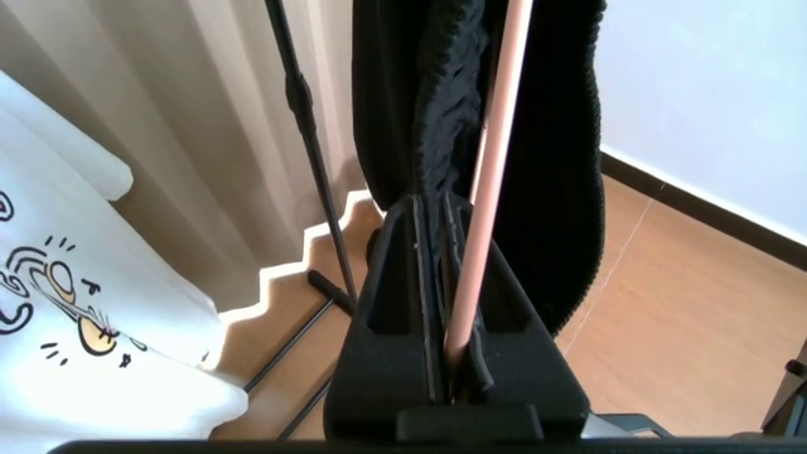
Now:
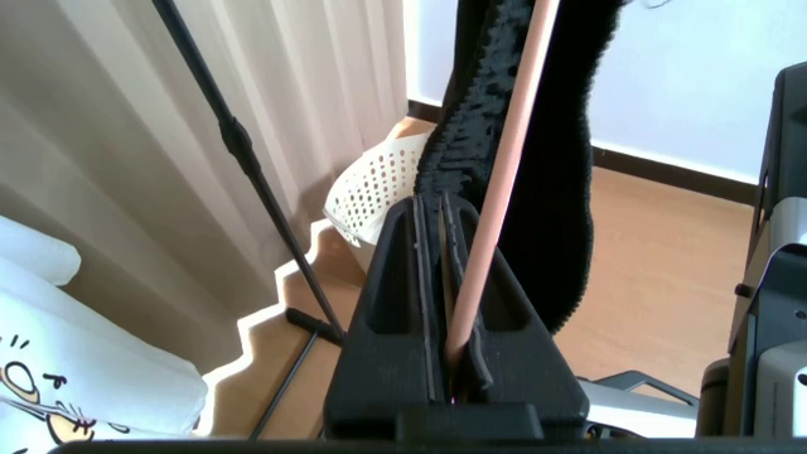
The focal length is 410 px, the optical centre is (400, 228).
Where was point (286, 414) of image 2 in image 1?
[289, 368]
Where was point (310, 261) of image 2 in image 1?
[342, 228]
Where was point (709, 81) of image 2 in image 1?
[801, 133]
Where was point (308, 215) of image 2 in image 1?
[348, 183]
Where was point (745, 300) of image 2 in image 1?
[795, 378]
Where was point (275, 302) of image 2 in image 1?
[299, 259]
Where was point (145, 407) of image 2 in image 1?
[163, 331]
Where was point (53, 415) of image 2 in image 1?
[84, 318]
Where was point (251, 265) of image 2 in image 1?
[284, 220]
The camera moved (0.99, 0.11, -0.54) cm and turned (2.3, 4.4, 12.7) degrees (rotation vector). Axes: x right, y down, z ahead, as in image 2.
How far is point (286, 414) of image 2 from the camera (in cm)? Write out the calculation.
In image 1: (289, 368)
Lens distortion: small
Without the rotation = (289, 368) rotated by (-2.3, -4.4, -12.7) degrees = (290, 415)
Disparity in x = 290 - 286 = 4 px, too small to triangulate
Estimated depth ≈ 112.4 cm
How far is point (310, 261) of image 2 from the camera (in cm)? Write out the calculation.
In image 1: (342, 228)
Lens distortion: small
Without the rotation = (342, 228) rotated by (-2.3, -4.4, -12.7) degrees = (313, 261)
Disparity in x = 313 - 310 = 3 px, too small to triangulate
Estimated depth ≈ 141.4 cm
